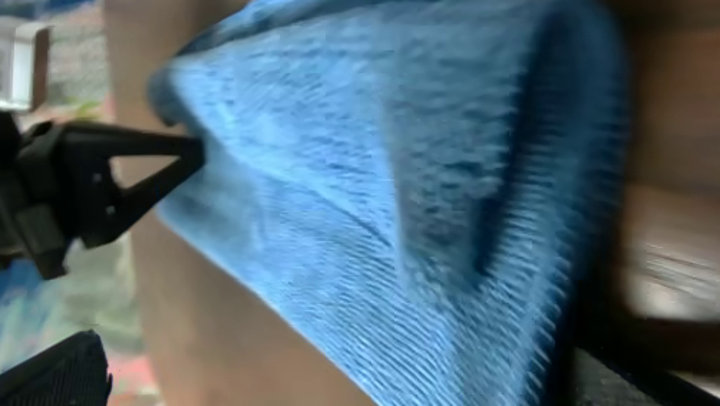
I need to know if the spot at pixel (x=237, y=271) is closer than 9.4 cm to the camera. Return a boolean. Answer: false
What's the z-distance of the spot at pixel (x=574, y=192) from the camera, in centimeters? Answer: 8.5 cm from the camera.
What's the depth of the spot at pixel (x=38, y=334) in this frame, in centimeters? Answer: About 106.3 cm from the camera.
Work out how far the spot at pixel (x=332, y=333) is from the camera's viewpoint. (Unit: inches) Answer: 6.0 in from the camera.
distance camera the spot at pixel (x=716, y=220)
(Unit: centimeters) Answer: It's roughly 7.3 cm from the lens.
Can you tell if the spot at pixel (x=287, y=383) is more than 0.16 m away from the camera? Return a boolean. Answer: true
